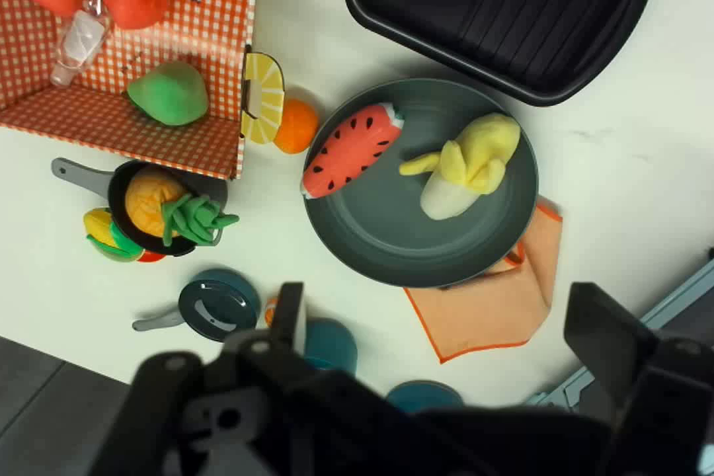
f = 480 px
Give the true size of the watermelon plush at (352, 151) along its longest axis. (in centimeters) 12.5 cm
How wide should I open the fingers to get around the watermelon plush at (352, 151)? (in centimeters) 5.2 cm
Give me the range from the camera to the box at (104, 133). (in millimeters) 498 mm
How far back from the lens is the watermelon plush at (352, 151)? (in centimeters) 49.8 cm
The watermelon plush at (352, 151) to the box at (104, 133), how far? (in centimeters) 25.5 cm
